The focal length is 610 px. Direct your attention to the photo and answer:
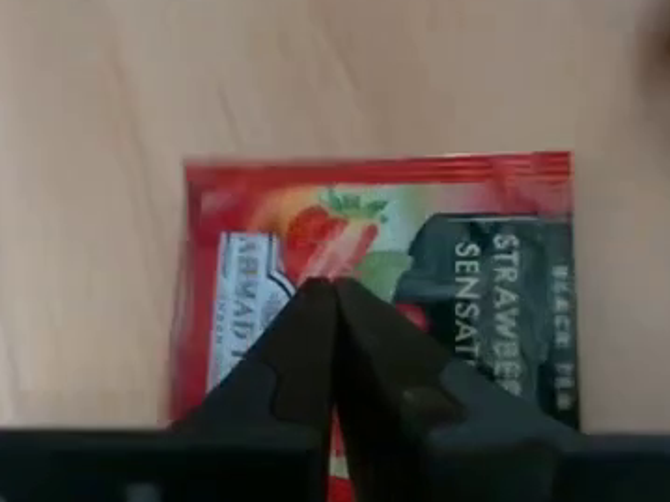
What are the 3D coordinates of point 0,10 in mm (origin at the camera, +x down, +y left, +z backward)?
(-65, 90, -151)

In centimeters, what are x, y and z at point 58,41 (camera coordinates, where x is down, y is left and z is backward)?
(-5.3, 7.0, -14.5)

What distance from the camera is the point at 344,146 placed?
12.5 centimetres

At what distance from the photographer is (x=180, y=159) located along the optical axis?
0.433 feet

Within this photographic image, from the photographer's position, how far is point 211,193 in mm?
129

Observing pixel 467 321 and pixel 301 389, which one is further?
pixel 467 321

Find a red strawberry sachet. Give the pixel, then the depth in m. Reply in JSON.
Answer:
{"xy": [433, 275], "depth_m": 0.114}

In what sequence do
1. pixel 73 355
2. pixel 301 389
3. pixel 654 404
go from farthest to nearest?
pixel 73 355 → pixel 654 404 → pixel 301 389

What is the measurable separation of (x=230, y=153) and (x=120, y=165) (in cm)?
2.7

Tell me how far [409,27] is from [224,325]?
7.3 cm

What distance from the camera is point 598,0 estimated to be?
12.1 cm

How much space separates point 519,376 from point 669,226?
0.122 ft

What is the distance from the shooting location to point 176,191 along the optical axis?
131 millimetres

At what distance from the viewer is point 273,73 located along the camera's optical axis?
13.2cm

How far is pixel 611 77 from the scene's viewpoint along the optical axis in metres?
0.118

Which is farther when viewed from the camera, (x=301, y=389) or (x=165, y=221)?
(x=165, y=221)

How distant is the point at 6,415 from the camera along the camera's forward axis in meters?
0.129

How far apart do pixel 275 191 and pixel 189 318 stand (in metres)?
0.032
